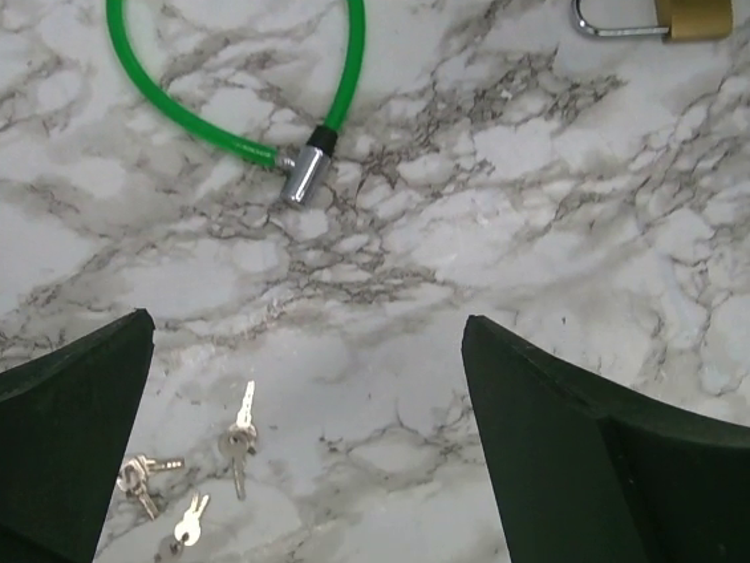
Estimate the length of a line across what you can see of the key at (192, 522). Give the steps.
Physical size ≈ 3.3 cm
Edges: (182, 541), (208, 495)
Size in pixels = √((208 - 182)² + (541 - 495)²) = 53 px
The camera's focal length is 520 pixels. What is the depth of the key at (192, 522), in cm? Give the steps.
Distance = focal length × physical size / size in pixels = 520 × 3.3 / 53 = 32.4 cm
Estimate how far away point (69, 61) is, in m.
0.377
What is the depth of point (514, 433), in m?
0.110
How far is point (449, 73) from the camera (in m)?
0.381
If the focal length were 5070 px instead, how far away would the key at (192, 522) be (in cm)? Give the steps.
Distance = focal length × physical size / size in pixels = 5070 × 3.3 / 53 = 315.7 cm
